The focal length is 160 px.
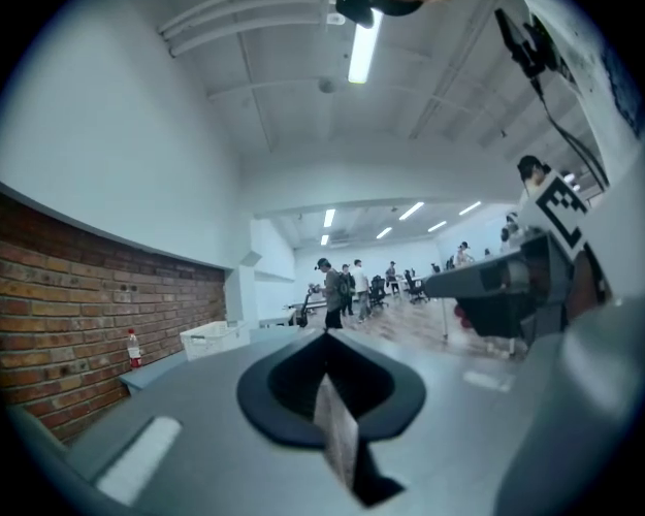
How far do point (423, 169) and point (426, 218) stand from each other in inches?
125.24

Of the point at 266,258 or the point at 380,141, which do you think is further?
the point at 266,258

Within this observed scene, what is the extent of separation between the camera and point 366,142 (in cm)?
212.3

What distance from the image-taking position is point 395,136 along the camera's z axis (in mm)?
2181

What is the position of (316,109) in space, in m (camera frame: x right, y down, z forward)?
(-0.081, -1.964, 1.572)

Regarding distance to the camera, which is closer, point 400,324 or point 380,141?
point 380,141

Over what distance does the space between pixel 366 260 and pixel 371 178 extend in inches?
138.89

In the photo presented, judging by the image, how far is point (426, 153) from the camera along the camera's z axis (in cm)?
214.6

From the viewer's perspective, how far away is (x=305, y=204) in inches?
75.17

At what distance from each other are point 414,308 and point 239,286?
4377mm

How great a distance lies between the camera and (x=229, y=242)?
5.194 feet

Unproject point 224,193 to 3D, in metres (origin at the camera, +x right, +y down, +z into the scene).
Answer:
(-1.115, -0.729, 1.511)

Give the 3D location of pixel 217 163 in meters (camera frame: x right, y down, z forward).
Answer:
(-1.135, -1.011, 1.318)

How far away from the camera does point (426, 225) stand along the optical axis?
4.979 metres

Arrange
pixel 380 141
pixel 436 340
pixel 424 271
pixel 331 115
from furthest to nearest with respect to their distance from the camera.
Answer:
pixel 424 271 → pixel 380 141 → pixel 436 340 → pixel 331 115

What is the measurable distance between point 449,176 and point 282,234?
14.177ft

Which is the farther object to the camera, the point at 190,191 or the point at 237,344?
the point at 190,191

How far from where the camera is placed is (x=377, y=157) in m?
2.074

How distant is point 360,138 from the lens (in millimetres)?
2134

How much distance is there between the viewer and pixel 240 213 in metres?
1.759

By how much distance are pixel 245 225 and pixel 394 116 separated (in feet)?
9.069

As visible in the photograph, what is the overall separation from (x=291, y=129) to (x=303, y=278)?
434.2cm

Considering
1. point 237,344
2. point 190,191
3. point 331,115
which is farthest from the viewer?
point 331,115
